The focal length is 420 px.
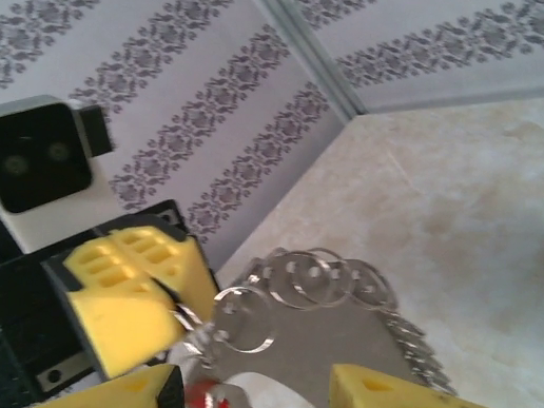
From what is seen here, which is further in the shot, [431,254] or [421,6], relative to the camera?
[421,6]

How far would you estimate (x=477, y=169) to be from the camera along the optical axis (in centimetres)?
48.7

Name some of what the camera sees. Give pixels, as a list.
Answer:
- large grey loop keyring [337,338]

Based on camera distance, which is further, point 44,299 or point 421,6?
point 421,6

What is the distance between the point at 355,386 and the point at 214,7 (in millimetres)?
761

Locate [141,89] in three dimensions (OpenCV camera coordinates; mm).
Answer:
(-219, -192, 695)

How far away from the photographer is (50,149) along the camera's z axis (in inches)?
6.94

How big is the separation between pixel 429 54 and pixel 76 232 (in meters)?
0.595

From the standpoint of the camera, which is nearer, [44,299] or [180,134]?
[44,299]

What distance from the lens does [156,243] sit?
168 mm

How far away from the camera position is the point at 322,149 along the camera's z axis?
0.856m

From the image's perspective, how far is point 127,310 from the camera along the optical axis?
0.133 m

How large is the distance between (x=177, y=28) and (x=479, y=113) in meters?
0.488

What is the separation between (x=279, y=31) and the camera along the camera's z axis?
0.784m

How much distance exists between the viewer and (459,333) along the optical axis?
35.3 cm

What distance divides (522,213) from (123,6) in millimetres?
633

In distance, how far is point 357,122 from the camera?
794mm

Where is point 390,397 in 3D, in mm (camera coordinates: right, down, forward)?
(21, 34, 72)
